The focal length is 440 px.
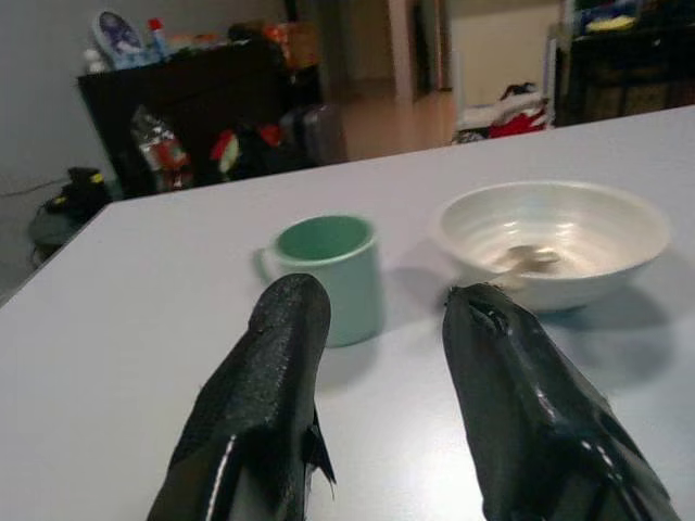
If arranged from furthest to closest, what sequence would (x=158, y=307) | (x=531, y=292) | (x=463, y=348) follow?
(x=158, y=307)
(x=531, y=292)
(x=463, y=348)

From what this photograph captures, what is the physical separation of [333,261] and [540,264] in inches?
6.92

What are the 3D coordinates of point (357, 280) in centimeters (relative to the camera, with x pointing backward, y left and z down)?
(-31.6, -0.4, 1.2)

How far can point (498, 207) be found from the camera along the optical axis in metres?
0.40

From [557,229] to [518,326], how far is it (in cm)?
35.3

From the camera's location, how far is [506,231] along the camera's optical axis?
0.40m

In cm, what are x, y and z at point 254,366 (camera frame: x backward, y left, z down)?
(-6.6, 1.4, 1.5)

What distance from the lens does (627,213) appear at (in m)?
0.34

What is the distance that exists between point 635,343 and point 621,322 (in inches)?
0.83

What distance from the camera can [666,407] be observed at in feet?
0.84

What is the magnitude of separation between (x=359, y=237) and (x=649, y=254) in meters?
0.20

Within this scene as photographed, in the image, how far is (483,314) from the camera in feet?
0.26

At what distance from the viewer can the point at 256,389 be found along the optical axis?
2.46 inches

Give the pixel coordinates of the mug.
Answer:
(324, 271)

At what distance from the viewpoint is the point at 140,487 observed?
26.4 centimetres

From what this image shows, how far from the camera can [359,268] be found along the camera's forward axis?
0.31 meters

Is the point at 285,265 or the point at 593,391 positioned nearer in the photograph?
the point at 593,391

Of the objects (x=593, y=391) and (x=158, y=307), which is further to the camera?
(x=158, y=307)
